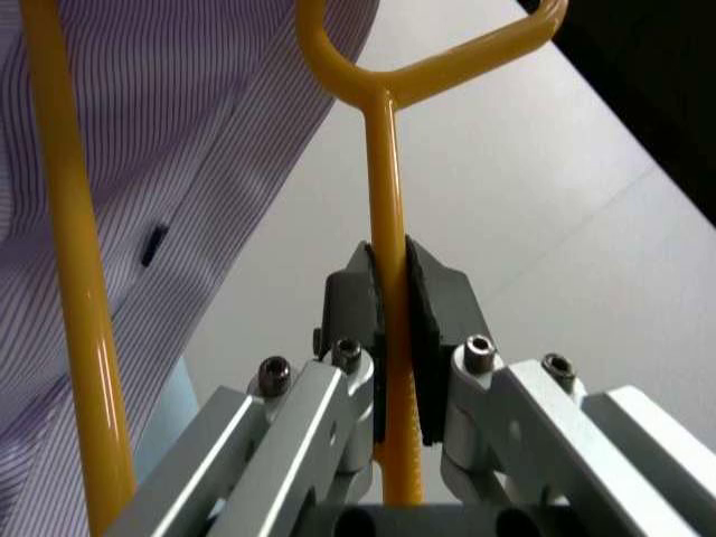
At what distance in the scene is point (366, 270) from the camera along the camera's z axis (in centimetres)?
11.7

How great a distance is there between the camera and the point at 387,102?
5.18 inches

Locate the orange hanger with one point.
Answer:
(386, 190)

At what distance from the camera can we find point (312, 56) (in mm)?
139

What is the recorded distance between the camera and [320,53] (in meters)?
0.137

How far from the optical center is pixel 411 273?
0.393 feet

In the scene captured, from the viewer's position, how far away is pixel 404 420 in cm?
11.5

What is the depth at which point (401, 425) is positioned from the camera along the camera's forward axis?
0.376ft

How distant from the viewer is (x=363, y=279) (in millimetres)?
113
